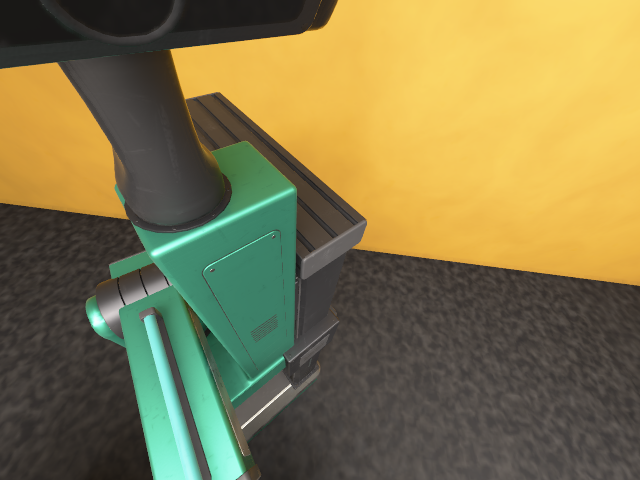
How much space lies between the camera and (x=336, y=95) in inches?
41.14

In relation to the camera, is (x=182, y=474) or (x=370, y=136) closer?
(x=182, y=474)

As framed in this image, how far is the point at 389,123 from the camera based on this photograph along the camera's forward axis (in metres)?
1.116

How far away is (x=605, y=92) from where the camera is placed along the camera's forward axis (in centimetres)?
94.6

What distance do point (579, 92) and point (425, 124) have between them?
54.4 centimetres

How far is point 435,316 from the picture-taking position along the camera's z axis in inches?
63.69

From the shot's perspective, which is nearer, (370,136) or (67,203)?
(370,136)

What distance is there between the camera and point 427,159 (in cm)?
123.8

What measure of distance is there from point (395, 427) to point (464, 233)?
3.901 ft

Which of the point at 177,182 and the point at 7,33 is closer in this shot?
the point at 7,33

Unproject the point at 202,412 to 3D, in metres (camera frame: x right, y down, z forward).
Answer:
(-0.154, 0.226, 0.330)

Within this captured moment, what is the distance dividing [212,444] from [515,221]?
1.809 metres

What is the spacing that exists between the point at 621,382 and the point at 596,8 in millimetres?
1926

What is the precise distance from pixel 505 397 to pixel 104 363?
2.139 metres

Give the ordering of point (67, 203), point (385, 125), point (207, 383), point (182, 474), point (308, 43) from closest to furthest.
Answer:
1. point (182, 474)
2. point (207, 383)
3. point (308, 43)
4. point (385, 125)
5. point (67, 203)

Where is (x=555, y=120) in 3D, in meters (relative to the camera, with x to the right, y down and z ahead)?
(0.973, -0.494, 1.040)

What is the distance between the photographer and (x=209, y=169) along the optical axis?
0.501 ft

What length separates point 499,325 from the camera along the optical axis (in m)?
1.619

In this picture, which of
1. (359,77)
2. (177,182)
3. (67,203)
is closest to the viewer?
(177,182)

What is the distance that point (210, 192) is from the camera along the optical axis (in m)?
0.161

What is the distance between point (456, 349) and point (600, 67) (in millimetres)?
1415

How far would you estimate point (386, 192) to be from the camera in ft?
4.685

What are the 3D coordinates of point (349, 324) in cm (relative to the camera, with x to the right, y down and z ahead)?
(18.0, 51.6, 153.8)
